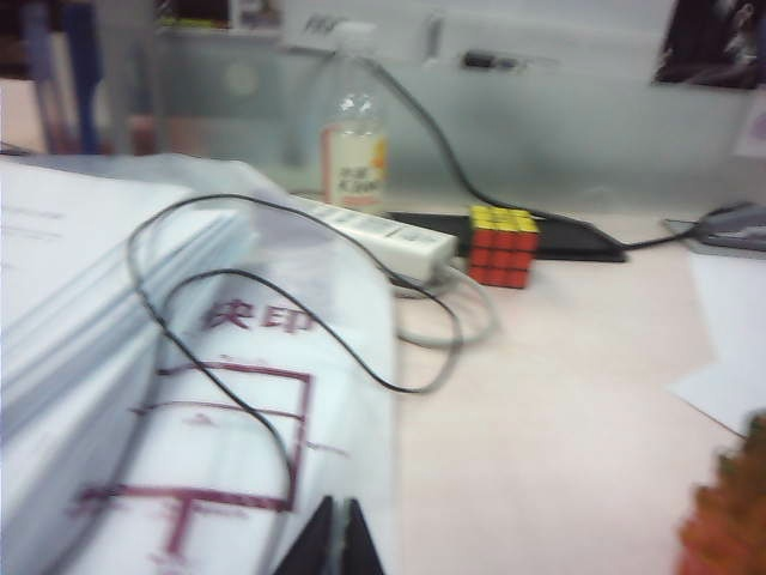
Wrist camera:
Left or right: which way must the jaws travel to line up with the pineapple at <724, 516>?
right

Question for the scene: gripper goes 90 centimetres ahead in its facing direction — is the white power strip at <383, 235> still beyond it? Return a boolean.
false

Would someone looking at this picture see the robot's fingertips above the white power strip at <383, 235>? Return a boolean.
false

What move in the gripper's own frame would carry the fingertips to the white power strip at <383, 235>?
0.3 centimetres left, 11.2 centimetres down, 37.9 centimetres forward

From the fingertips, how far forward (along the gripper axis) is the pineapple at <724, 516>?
7.7 centimetres

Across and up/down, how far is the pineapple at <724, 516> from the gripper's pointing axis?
13.5 centimetres right, 9.8 centimetres down

